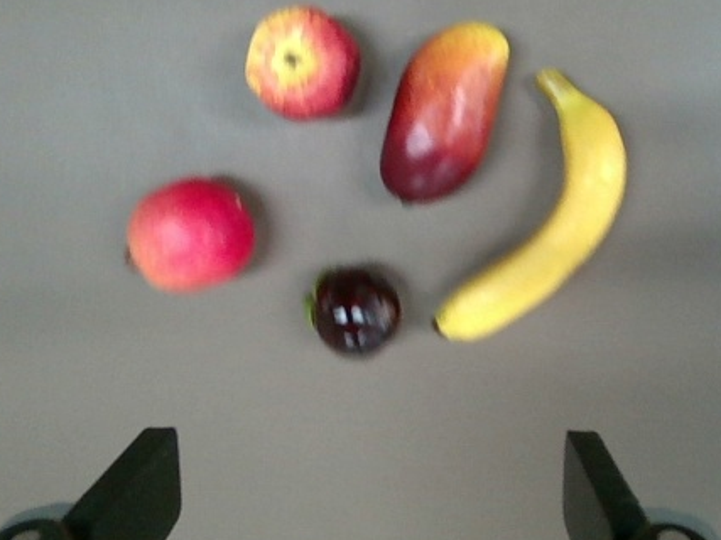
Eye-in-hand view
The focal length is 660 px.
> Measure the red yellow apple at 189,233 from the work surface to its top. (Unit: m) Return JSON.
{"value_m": 0.067}
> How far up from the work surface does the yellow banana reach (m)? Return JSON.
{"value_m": 0.037}
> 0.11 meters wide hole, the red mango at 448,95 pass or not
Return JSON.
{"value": true}
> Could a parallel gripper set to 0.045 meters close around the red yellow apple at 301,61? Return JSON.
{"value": false}
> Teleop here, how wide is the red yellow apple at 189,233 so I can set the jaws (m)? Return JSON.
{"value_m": 0.080}
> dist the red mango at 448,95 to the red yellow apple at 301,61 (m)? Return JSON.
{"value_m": 0.090}
